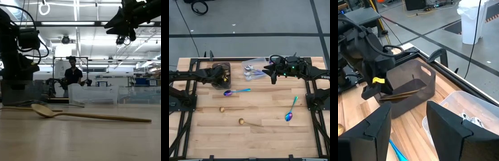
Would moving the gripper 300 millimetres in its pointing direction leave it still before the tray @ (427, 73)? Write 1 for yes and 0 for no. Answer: 1
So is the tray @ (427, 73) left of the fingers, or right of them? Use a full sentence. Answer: The tray @ (427, 73) is positioned to the gripper's right.
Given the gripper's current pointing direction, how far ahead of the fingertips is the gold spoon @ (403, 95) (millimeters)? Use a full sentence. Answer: Along where the gripper points, the separation between its tips and the gold spoon @ (403, 95) is 344 millimetres.
